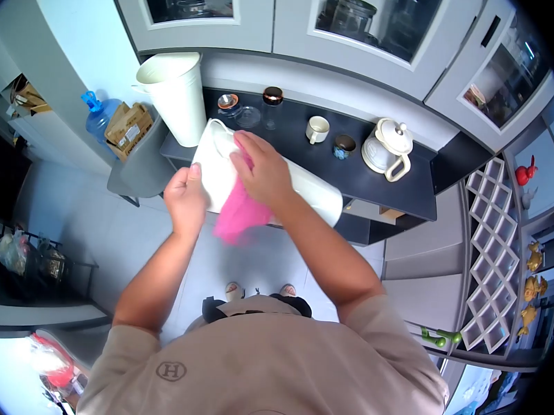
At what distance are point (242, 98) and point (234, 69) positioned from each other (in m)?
0.126

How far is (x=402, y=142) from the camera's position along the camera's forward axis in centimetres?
62.9

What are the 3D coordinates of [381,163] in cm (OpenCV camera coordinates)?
(40.3, -16.7, 73.8)

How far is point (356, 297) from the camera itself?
305 mm

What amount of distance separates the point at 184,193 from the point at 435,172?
3.515 ft

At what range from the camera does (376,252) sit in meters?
1.572

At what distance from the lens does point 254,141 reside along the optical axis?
0.359m

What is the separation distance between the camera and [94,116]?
0.703 meters

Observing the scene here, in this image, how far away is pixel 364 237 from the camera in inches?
58.74

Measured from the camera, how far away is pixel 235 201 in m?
0.368

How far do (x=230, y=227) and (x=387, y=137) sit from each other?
0.592m

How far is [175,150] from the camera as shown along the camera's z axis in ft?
2.520

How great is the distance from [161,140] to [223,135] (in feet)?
1.704

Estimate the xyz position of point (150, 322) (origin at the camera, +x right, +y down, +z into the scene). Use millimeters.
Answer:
(-212, 201, 280)

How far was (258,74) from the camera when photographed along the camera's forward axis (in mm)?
679

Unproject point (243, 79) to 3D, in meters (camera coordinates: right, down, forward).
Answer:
(-0.116, -0.488, 0.697)
